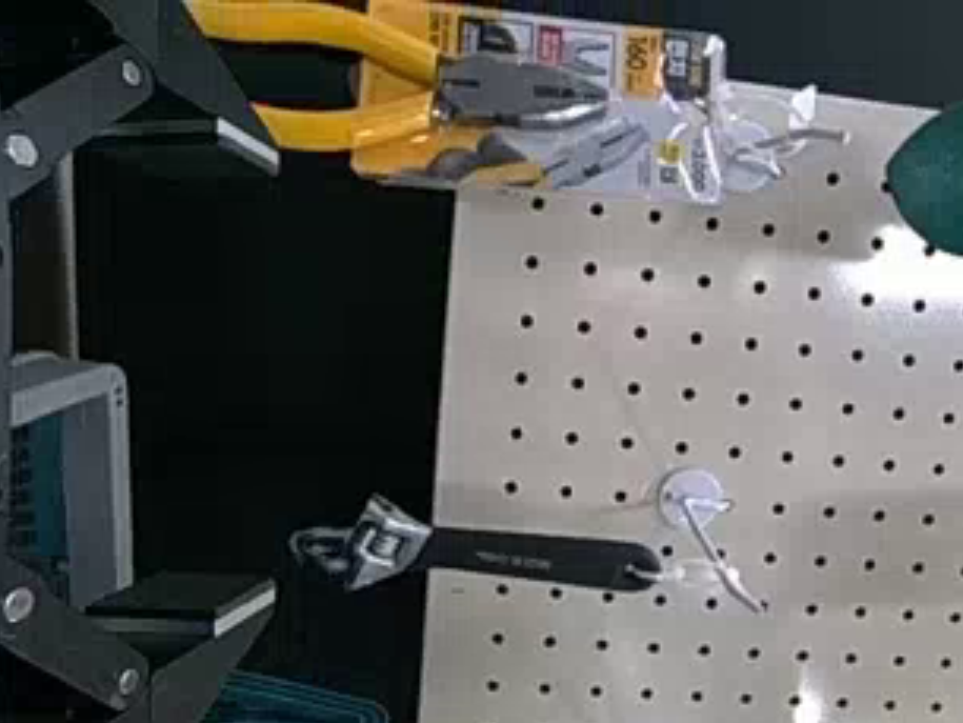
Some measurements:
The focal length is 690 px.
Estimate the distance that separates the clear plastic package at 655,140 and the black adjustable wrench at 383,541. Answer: 21.1 cm
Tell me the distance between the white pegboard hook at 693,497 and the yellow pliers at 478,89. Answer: 22.3 cm
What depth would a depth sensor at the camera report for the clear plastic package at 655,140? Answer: 25.6 cm
